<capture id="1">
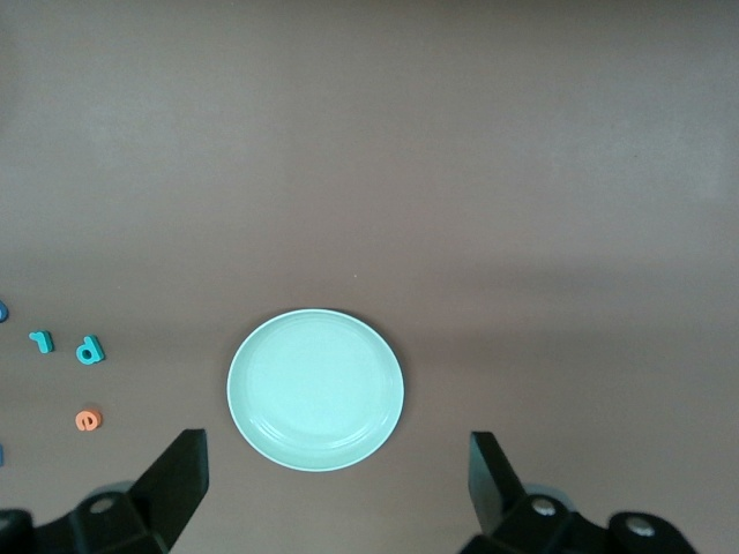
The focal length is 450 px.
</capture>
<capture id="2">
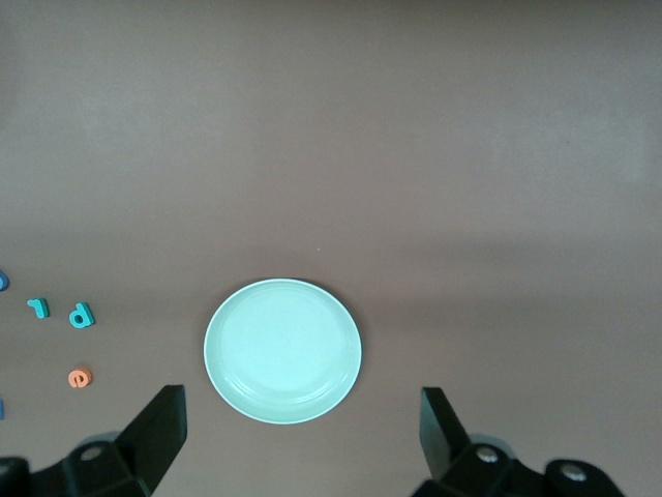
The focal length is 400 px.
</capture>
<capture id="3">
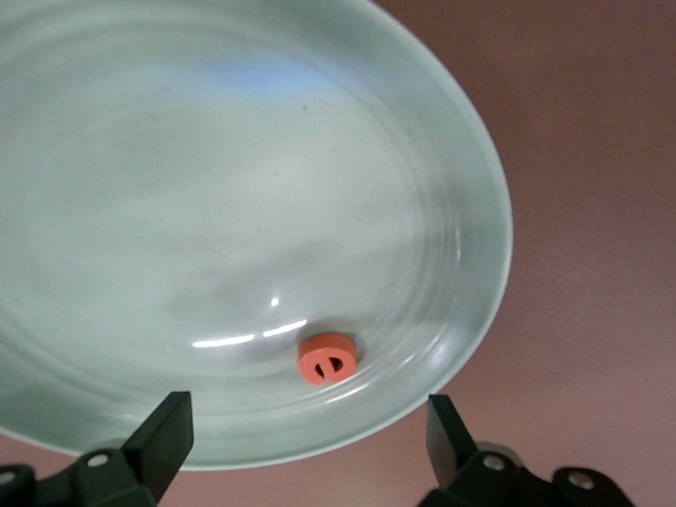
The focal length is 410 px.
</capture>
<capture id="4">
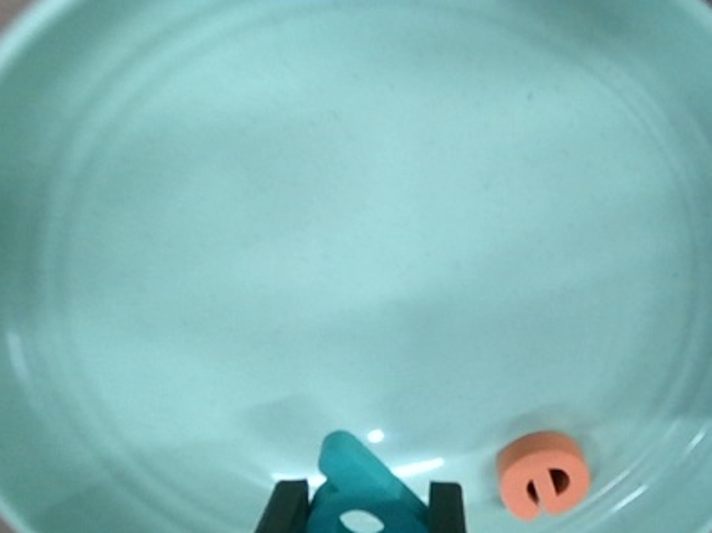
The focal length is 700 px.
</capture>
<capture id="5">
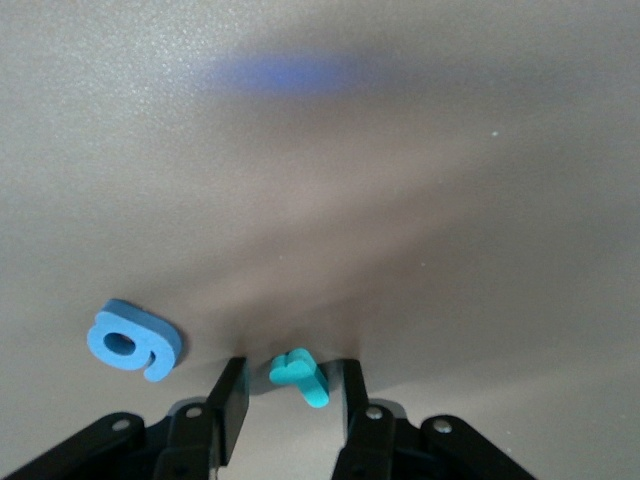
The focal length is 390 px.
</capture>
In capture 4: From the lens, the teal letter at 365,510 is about 14.2 cm away.
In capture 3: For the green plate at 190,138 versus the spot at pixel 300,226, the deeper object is the spot at pixel 300,226.
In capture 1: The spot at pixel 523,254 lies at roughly 49.9 cm from the camera.
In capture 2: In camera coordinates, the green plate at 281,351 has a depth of 52.6 cm.
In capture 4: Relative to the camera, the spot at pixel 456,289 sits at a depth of 16.9 cm.
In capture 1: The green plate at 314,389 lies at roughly 52.4 cm from the camera.
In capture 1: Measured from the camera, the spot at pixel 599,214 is 49.1 cm away.
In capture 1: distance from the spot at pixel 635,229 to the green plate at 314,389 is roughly 40.7 cm
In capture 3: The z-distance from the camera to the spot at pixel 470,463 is 10.6 cm.
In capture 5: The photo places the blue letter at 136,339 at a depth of 14.0 cm.
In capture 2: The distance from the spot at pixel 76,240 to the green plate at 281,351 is 29.4 cm.
